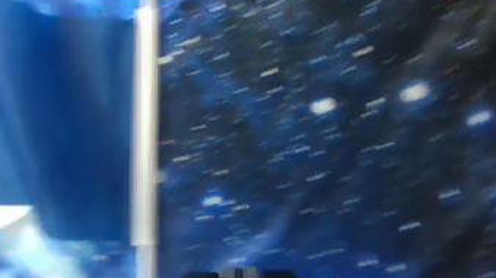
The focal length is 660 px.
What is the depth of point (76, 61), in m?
0.408
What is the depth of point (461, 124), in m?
0.377
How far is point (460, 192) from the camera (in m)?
0.379
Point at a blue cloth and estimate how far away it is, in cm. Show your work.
Pixel: (15, 74)
Opposite edges: (8, 204), (14, 2)
Span in the image = √((14 − 8)² + (204 − 2)²) = 202 px
Physical span ≈ 12.8 cm
Distance = focal length × physical span / span in the image = 660 × 12.8 / 202 = 41.8 cm
